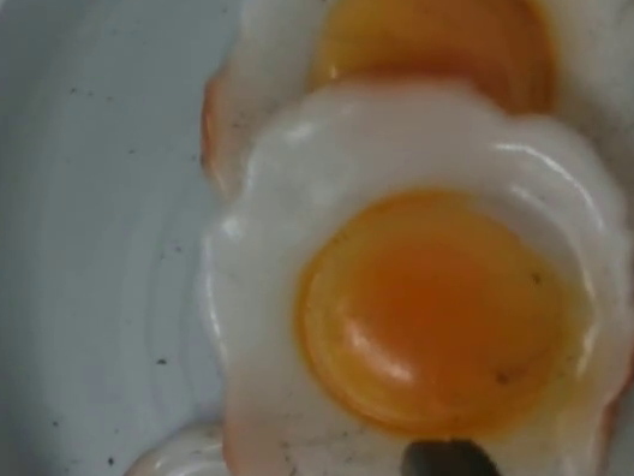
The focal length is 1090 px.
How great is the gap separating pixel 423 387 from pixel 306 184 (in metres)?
0.036

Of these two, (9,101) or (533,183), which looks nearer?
(533,183)

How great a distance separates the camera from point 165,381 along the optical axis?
202 millimetres

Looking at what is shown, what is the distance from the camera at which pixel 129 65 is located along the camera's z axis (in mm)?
196

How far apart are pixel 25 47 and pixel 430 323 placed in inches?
3.38

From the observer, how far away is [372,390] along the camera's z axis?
0.173m

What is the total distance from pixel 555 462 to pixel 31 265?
100 mm

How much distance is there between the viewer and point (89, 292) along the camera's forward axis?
203 mm

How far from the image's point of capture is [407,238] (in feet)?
0.555

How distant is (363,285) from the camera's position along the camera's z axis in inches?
6.72

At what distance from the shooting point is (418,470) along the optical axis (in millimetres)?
106

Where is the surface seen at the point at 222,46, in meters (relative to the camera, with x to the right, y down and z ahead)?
(-0.017, -0.034, 0.192)

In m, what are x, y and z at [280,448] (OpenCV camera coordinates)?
(-0.006, 0.035, 0.179)

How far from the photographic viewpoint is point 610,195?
0.168 meters

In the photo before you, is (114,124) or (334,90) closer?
(334,90)

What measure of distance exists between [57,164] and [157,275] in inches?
1.12

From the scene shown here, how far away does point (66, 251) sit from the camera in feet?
0.666

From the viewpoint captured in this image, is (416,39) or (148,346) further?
(148,346)

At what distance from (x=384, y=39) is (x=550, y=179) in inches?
1.31

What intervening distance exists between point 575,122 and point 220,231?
0.057 m

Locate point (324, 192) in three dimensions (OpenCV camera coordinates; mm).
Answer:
(1, -7, 172)
